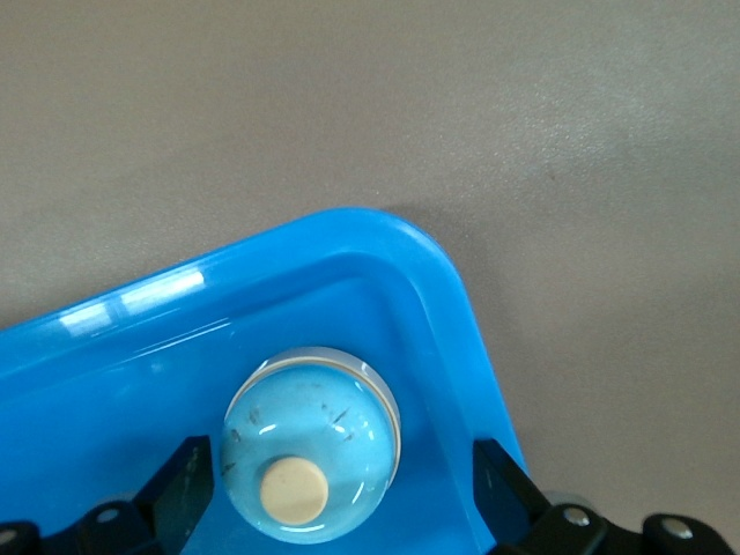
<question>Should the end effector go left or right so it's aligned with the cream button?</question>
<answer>left</answer>
